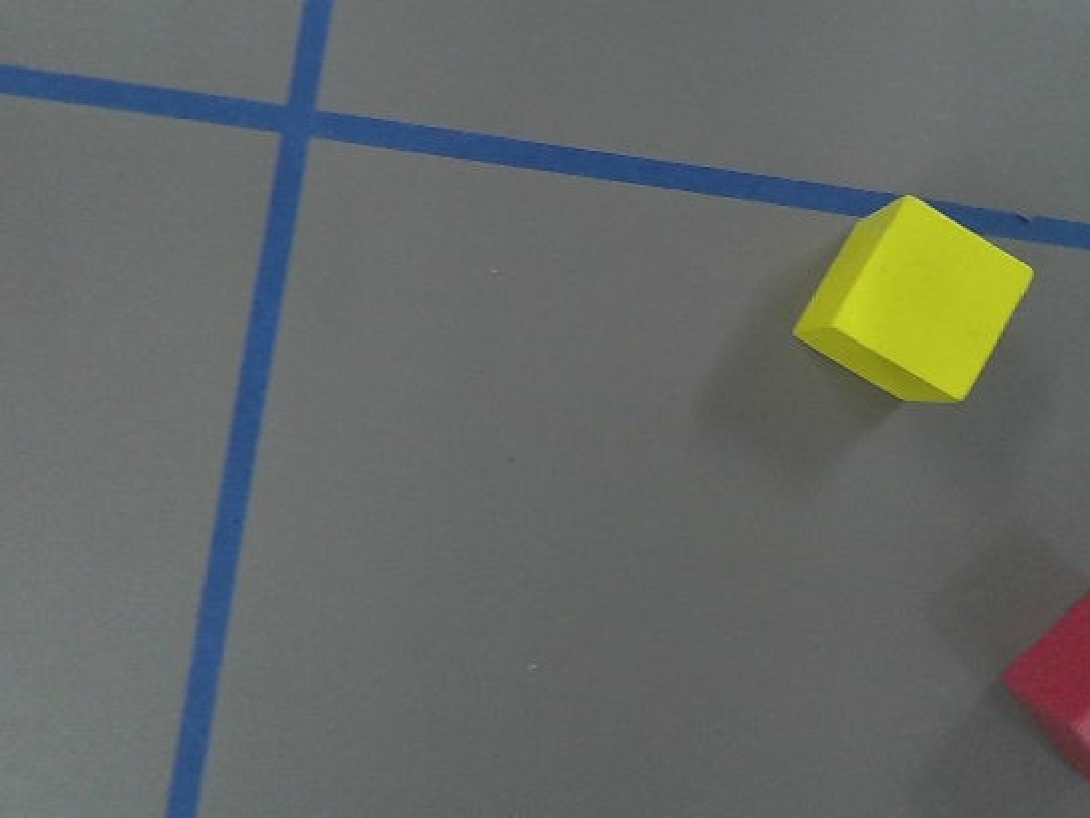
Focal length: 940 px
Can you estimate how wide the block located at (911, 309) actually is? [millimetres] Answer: 62 mm.
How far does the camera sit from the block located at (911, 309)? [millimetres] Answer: 294 mm.
